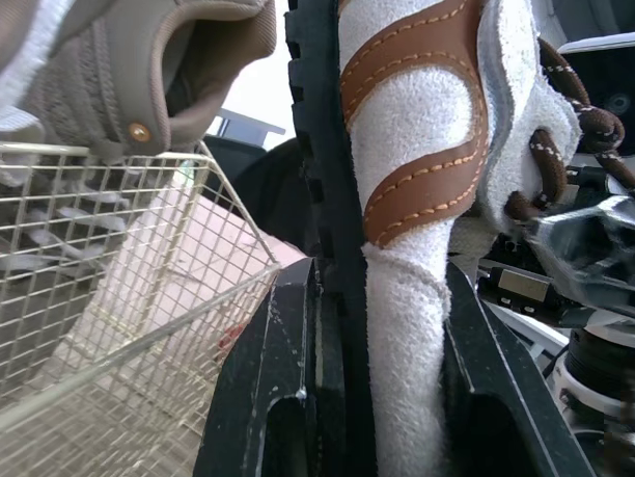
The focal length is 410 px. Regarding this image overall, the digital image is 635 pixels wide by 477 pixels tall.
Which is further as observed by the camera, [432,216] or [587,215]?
[587,215]

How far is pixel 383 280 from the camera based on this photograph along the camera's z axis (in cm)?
6.4

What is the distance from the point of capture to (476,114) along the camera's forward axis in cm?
6.7

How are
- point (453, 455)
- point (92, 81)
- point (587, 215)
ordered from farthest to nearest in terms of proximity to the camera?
point (92, 81)
point (587, 215)
point (453, 455)

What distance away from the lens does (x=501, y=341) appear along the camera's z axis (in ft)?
0.197

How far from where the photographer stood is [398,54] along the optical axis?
6.7 centimetres

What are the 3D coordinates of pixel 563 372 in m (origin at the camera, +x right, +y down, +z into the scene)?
(0.157, 0.085, 0.257)

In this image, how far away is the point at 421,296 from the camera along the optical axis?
62mm

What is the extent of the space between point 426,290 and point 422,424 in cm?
2.0

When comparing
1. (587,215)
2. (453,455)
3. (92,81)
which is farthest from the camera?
(92,81)

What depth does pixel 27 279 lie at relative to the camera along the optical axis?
0.187 metres

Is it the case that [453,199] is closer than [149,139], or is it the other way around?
[453,199]

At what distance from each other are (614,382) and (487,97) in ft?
0.813

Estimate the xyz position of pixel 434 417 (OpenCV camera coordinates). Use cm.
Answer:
(1.7, 2.7, 6.0)

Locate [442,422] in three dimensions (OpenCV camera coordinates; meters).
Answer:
(0.019, 0.027, 0.061)

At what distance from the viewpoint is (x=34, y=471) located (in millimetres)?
213

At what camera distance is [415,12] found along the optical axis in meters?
0.069

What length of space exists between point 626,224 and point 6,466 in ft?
0.917

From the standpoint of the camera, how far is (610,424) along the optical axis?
0.790ft

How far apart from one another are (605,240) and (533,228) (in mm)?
22

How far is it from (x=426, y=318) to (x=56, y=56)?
0.174m

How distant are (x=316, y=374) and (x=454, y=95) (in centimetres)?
4.9

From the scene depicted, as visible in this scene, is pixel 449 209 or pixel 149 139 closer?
pixel 449 209
